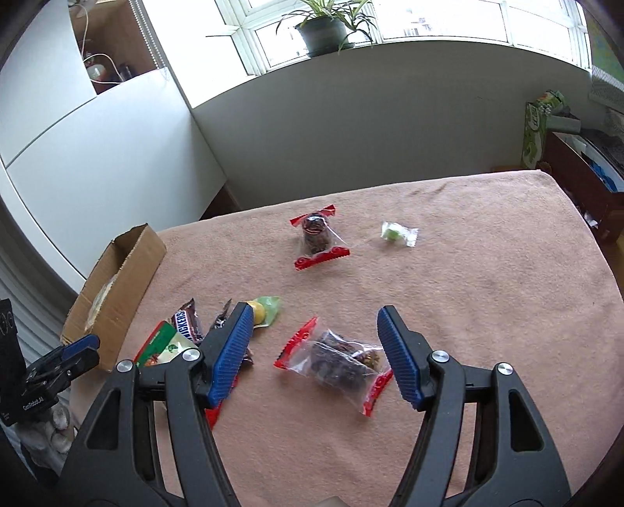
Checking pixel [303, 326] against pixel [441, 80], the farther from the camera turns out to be pixel [441, 80].
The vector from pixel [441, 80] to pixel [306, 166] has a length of 21 in.
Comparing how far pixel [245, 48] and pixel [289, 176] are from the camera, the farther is pixel [245, 48].
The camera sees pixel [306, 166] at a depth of 31 in.
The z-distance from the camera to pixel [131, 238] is 15 in.
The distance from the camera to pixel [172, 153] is 24 in.
